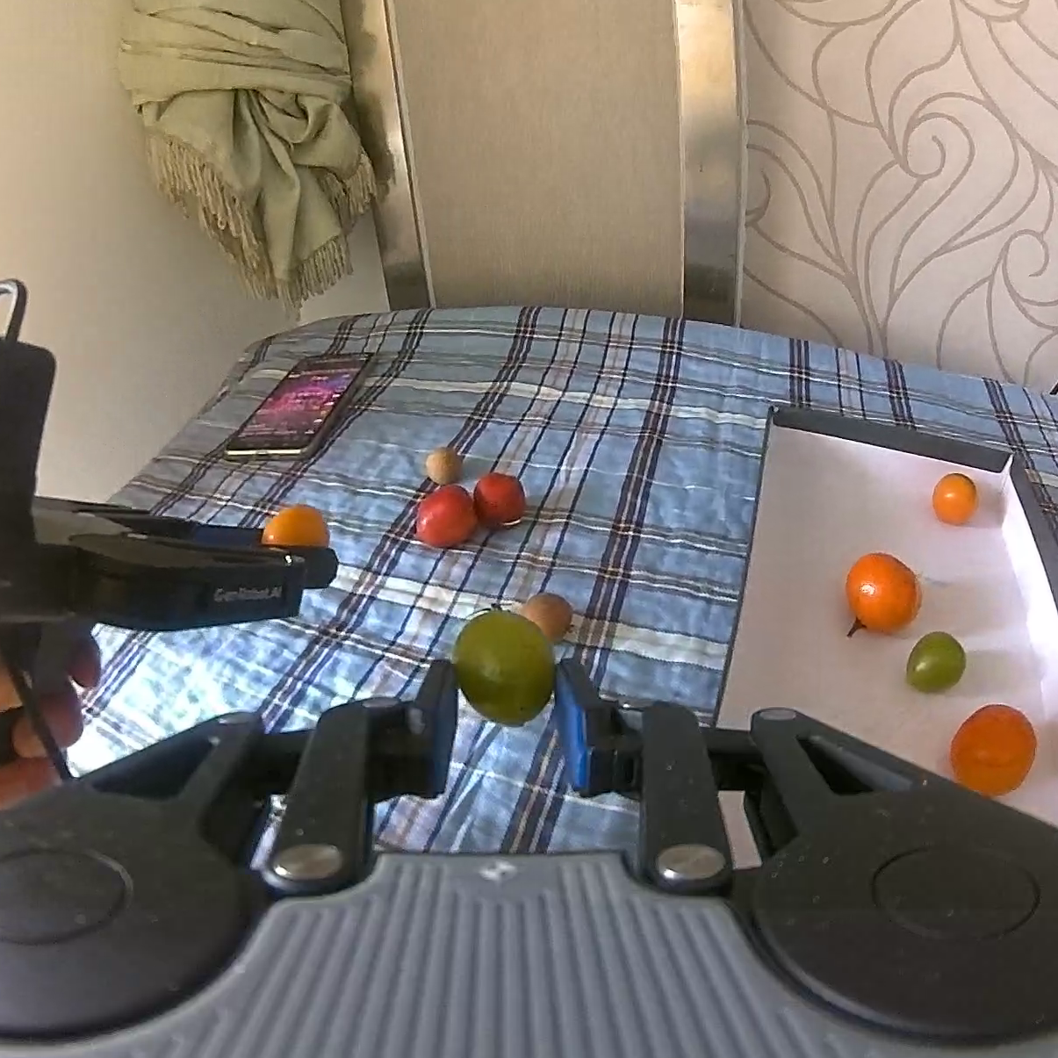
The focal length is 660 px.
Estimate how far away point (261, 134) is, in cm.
53.3
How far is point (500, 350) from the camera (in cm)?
54.3
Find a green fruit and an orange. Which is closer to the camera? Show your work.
Green fruit: at (502, 667), depth ≈ 14.1 cm
Orange: at (296, 527), depth ≈ 28.4 cm
Comparison: 14.1 < 28.4
Closer to the camera: green fruit
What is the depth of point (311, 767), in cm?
7.4
